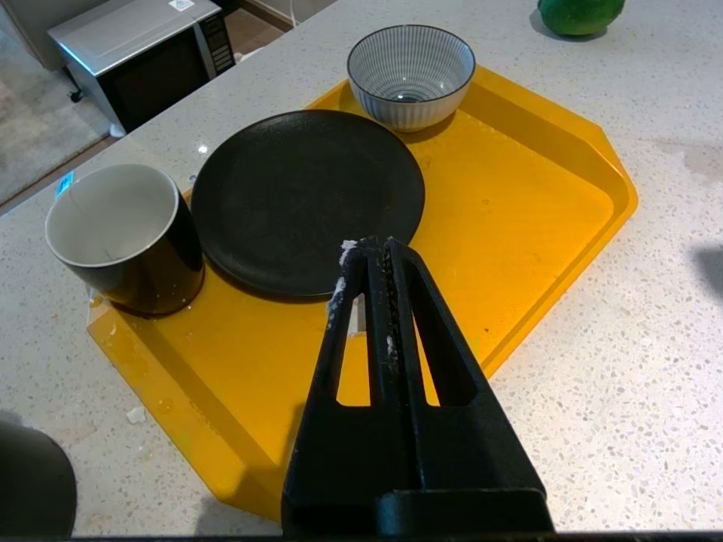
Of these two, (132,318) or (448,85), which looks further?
(448,85)

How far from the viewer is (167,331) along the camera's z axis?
0.376m

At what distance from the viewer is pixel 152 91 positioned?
172.6cm

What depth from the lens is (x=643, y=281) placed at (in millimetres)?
396

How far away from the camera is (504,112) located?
1.566ft

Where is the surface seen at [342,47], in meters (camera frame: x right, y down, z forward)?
(-0.024, -0.262, 0.563)

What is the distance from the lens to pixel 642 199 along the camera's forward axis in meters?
0.438

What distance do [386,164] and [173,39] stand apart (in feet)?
5.087

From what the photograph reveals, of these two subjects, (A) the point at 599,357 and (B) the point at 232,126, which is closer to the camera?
(A) the point at 599,357

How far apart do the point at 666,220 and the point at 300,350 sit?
331 millimetres

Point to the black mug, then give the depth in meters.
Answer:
(117,226), 0.364 meters

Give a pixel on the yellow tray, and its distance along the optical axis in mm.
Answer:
[532, 226], 427 mm

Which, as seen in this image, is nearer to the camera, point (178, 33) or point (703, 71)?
point (703, 71)

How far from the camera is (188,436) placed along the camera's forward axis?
1.011 feet

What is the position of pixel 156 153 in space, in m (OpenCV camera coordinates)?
(-0.212, -0.121, 0.484)

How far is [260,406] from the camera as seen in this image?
34.6cm

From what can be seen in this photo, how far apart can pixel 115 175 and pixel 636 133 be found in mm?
471

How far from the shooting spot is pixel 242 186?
43.4cm

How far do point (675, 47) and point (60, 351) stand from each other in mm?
689
